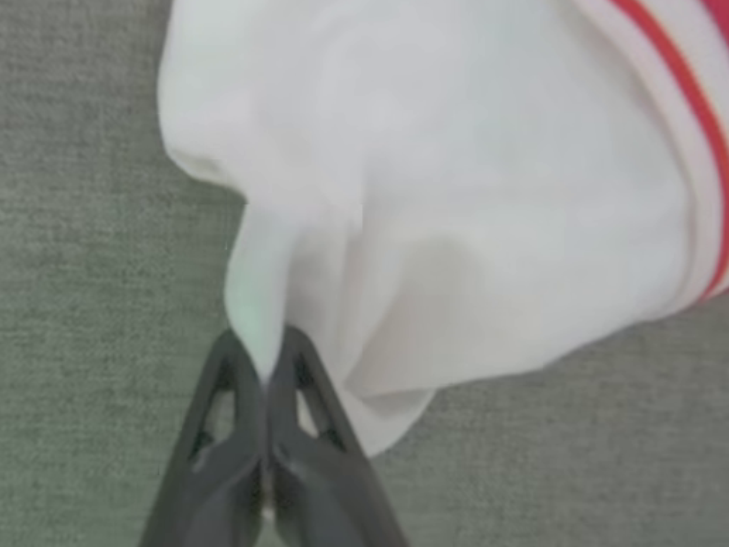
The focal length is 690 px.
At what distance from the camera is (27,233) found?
0.367ft

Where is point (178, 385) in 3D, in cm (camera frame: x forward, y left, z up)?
(12.1, 3.3, -2.0)

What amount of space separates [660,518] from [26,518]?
12.1 cm

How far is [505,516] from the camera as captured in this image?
5.47 inches

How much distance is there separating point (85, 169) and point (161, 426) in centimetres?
4.7

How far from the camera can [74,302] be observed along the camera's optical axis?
0.377ft

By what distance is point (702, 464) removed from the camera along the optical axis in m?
0.148

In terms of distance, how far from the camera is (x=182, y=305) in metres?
0.120

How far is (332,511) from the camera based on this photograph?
0.070 m

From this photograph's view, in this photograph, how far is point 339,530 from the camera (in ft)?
0.223

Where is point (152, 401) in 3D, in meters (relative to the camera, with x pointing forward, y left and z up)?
(0.120, 0.038, -0.023)

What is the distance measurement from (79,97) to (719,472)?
0.468 feet

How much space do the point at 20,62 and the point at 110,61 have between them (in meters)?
0.015

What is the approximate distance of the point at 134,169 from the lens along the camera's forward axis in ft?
0.378

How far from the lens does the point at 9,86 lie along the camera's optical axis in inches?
4.29

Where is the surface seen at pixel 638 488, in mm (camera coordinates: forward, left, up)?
(145, -53, -42)
